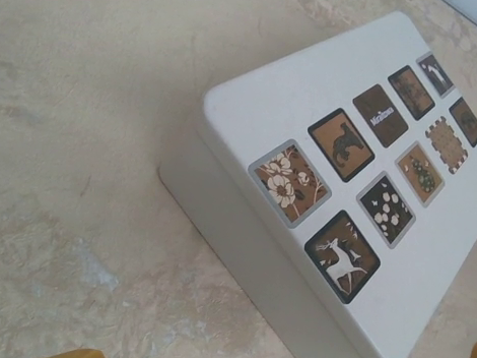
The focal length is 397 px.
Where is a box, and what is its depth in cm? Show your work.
Pixel: (366, 180)
Opposite edges: (261, 67), (438, 303)
Apparent span = √((438 − 261)² + (303 − 67)²) = 295 px
True span ≈ 17.7 cm
Depth = focal length × true span ÷ apparent span = 397 × 17.7 ÷ 295 = 23.8 cm
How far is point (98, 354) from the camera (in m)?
0.09
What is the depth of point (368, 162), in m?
0.25
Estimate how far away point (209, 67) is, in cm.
31.5
